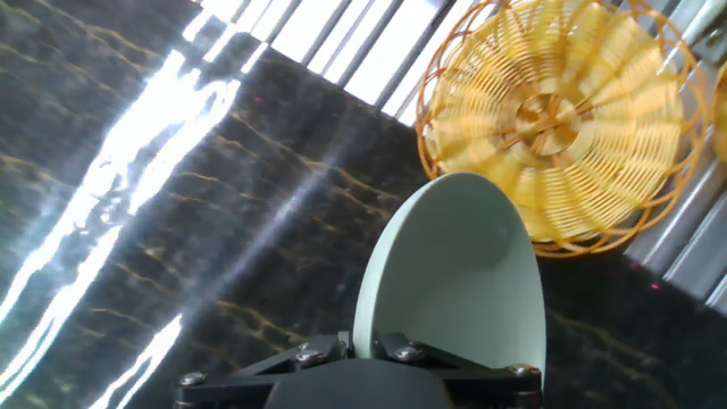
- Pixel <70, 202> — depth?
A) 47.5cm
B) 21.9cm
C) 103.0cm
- A) 47.5cm
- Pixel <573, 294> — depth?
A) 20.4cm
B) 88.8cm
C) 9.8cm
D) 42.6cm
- D) 42.6cm
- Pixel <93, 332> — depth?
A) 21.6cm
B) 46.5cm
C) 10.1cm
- B) 46.5cm
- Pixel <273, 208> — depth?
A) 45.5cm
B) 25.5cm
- A) 45.5cm
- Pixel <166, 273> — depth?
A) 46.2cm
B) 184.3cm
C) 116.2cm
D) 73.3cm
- A) 46.2cm
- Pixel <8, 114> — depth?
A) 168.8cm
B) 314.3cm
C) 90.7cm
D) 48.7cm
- D) 48.7cm
